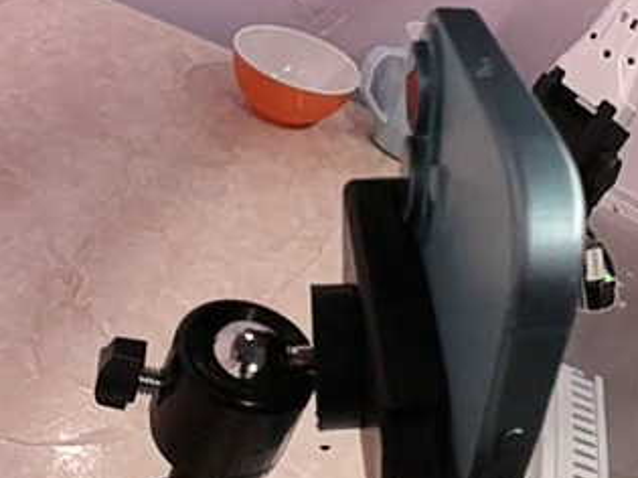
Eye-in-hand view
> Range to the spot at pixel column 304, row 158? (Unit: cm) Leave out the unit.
59.2
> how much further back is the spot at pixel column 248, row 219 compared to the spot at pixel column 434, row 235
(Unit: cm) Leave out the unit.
39.6
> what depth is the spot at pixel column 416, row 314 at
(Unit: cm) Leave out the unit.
10.9
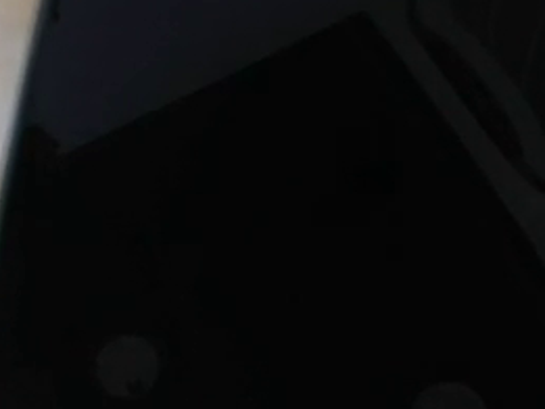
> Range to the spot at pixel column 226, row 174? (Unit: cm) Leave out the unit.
11.5
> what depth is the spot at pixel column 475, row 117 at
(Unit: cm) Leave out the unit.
11.8
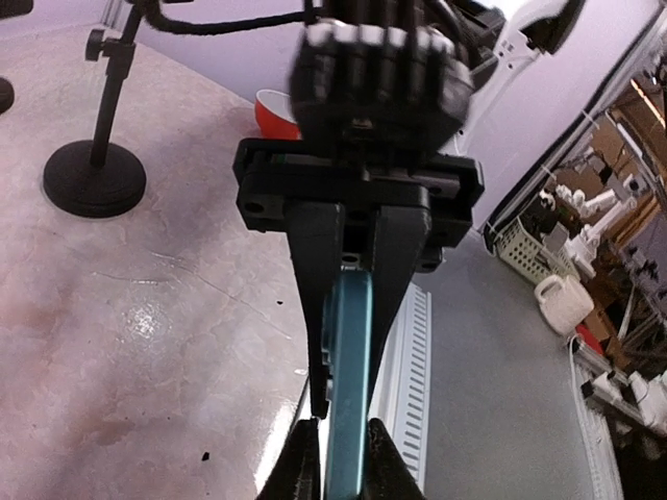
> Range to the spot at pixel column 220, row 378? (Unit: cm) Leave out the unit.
25.7
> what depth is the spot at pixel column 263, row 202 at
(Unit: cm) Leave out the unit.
13.5
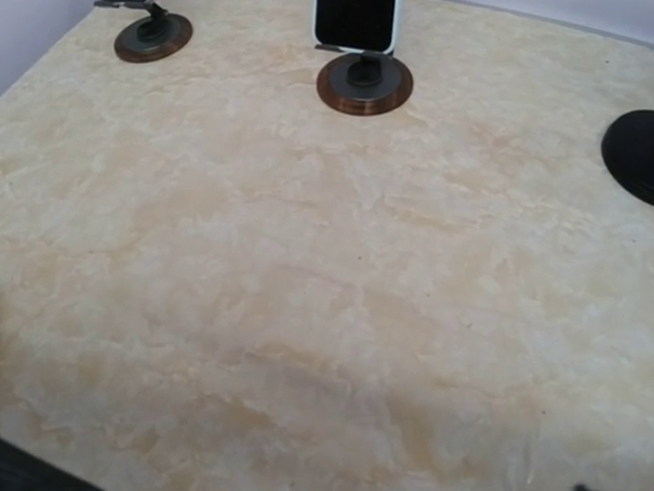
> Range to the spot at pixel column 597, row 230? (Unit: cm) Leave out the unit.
41.4
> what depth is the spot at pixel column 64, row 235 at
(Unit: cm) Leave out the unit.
44.4
